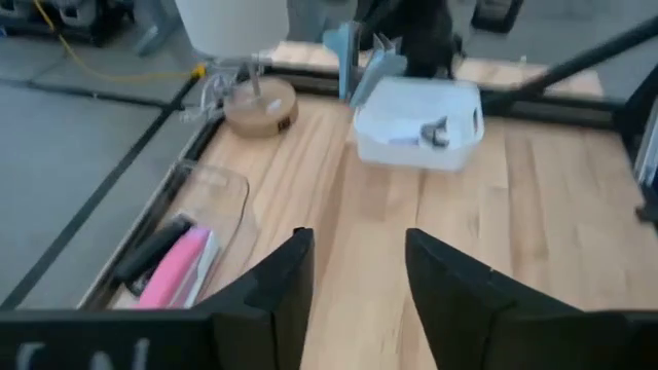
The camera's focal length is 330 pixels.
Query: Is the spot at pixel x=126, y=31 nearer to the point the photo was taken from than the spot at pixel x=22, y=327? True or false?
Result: false
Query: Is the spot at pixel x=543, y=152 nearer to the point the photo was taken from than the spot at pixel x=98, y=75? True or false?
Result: true
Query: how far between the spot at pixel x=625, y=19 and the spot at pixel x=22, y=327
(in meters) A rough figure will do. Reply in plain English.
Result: They're about 3.5 metres apart.
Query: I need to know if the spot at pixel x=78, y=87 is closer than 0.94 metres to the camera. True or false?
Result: false
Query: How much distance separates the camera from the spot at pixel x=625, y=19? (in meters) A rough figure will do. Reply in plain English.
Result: It's roughly 2.5 metres from the lens.
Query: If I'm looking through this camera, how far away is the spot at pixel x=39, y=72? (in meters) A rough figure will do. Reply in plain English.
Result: Its depth is about 2.3 metres.
